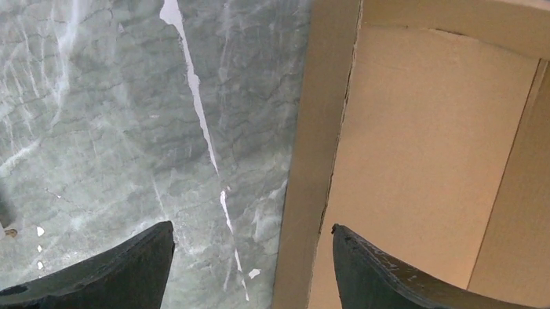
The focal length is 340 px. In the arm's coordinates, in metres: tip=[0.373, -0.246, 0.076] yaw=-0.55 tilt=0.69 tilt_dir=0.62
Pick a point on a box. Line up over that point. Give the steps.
Box: at (446, 157)
Spot straight below the gripper: (225, 193)
Gap right in the picture: about 0.159 m
Gap up in the picture: about 0.018 m
Picture right, in the arm's axes = (cos(yaw), sin(yaw)) = (cos(-0.55), sin(-0.55)) = (0.853, -0.523)
Picture up, in the arm's axes = (-sin(yaw), cos(yaw)) = (0.523, 0.853)
Move = gap right * picture right + gap up * picture up = 0.159 * (0.853, -0.523) + 0.018 * (0.523, 0.853) = (0.145, -0.068) m
Goal = tip + move = (0.373, -0.246) + (0.145, -0.068) = (0.518, -0.314) m
Length of the move = sqrt(0.145^2 + (-0.068)^2) = 0.160 m
Lined up to begin with (within 0.02 m)? 0.160 >= 0.02, so no
